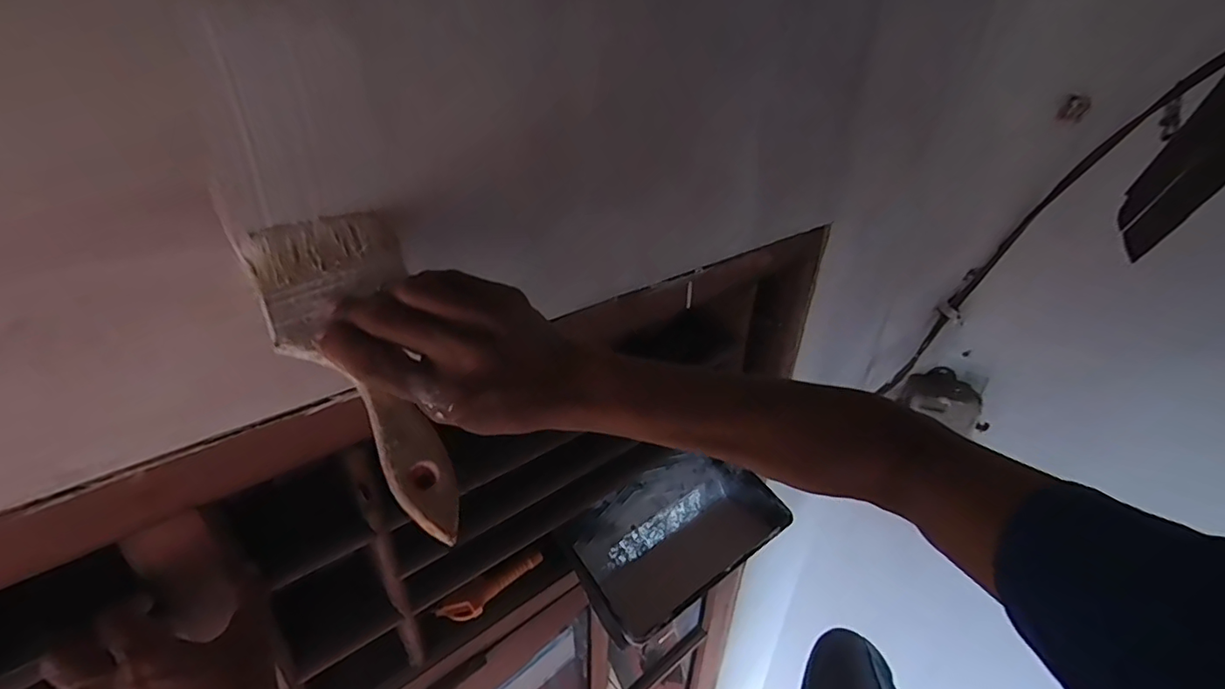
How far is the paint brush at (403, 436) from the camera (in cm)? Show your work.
Edges: (363, 210), (448, 546)
True span across the line of sight ~ 17.1 cm
Apparent span = sqrt((448 - 363)**2 + (546 - 210)**2) = 347 px
Focal length ~ 540 px
Distance = focal length * true span / apparent span = 540 * 17.1 / 347 = 26.6 cm
